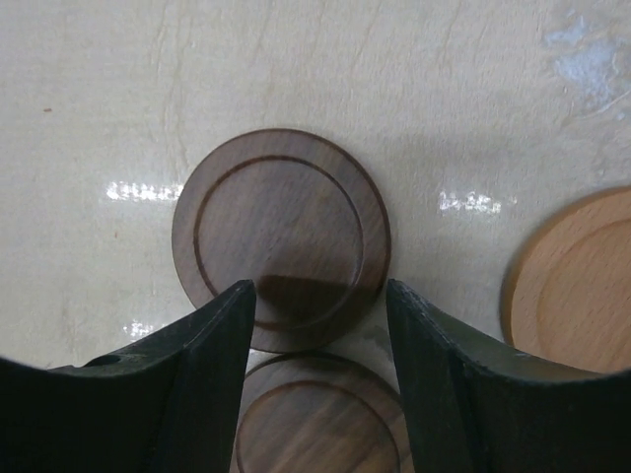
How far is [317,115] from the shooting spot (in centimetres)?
15.2

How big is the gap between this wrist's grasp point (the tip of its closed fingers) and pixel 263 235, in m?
0.032

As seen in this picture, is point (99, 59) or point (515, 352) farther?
point (99, 59)

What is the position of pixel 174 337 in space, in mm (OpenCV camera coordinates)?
(-35, 22, 90)

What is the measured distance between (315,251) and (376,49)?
80 mm

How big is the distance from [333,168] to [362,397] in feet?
0.301

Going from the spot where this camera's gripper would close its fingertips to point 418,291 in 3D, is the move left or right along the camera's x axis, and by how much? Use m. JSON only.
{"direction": "right", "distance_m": 0.039}

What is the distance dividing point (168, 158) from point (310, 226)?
0.069 metres

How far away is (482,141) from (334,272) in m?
0.074

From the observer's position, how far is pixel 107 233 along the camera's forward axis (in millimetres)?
175

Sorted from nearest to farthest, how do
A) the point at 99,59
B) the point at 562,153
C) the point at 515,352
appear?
the point at 515,352, the point at 562,153, the point at 99,59

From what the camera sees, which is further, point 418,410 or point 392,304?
point 392,304

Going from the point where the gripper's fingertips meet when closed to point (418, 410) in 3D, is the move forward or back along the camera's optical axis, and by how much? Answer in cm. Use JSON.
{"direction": "back", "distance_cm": 4.6}

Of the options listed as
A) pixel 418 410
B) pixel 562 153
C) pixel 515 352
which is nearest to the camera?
pixel 515 352

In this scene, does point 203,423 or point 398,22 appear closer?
point 203,423

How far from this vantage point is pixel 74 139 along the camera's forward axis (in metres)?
0.173

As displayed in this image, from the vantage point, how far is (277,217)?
0.155m

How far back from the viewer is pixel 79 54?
0.168m

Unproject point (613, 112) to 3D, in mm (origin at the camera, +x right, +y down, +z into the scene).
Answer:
(101, -45, 133)

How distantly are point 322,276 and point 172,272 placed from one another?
0.069m

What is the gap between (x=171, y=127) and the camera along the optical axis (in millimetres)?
164

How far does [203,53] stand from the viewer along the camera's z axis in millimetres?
158

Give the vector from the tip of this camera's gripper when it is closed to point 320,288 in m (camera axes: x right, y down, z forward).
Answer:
(0.000, 0.000, 0.005)

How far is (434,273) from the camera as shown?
0.150 metres

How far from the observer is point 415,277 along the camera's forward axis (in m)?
0.151

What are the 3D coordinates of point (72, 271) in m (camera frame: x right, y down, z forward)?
(-0.118, 0.014, 0.181)
